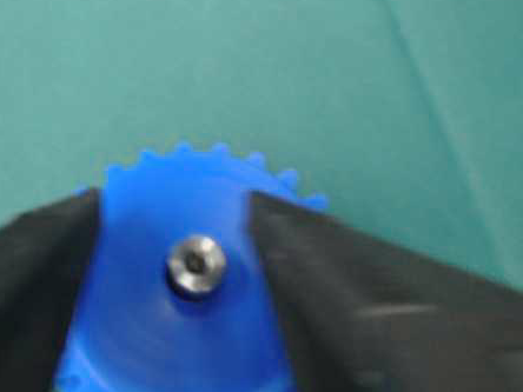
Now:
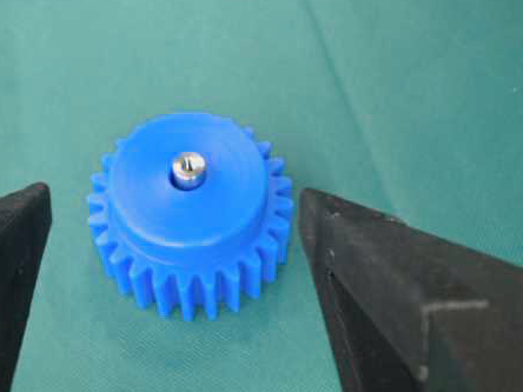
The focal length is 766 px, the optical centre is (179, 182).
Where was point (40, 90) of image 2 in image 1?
out of view
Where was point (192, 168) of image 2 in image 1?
[204, 270]
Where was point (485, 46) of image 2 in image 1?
out of view
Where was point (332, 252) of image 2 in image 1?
on the gripper
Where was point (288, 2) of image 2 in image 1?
out of view
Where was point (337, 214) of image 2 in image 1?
on the gripper
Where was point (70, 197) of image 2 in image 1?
hidden
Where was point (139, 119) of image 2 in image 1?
[117, 137]
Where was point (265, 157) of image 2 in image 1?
hidden
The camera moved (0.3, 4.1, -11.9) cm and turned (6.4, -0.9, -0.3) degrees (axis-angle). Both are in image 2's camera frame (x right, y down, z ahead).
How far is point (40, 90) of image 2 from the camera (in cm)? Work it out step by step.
In image 1: out of view, so can't triangulate
Depth ~ 36.4 cm
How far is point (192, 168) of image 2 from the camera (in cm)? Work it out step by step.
In image 1: (204, 270)
Lens distortion: small
Without the rotation = (204, 270) rotated by (-6.4, 0.9, 0.3) degrees = (216, 358)
Shift in y = 358 - 168 = 190 px
Pixels from centre = 358 - 182 = 176 px
Depth = (focal length * move down - pixels from centre * move ahead) / shift = (766 * 4.1 - 176 * (-11.9)) / 190 = (3140.6 - (-2094.4)) / 190 = 5235 / 190 = 27.6 cm
